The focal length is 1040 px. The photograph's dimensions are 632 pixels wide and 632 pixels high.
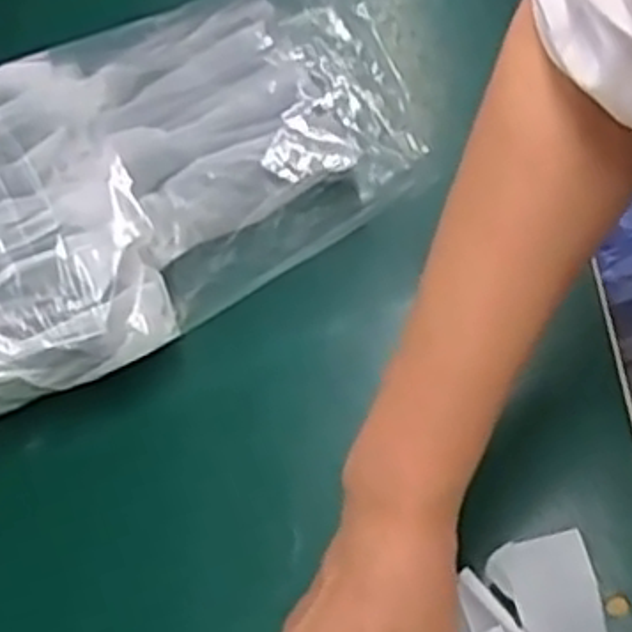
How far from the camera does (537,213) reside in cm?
39.8

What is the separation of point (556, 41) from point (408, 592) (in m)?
0.22

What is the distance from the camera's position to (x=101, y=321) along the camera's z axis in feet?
1.76

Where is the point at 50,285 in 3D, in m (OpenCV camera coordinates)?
(-0.131, -0.016, 0.536)

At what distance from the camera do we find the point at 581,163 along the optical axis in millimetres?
394

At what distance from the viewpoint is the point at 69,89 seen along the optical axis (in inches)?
24.00

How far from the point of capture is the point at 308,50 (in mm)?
538

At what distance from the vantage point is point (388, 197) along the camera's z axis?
54.1 cm

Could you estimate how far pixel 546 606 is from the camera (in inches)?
18.04

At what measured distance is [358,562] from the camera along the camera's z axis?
412mm

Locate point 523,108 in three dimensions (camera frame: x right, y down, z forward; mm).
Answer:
(79, -79, 388)

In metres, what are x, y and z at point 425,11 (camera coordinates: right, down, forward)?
(0.074, -0.204, 0.680)

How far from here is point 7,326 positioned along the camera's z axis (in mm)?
530
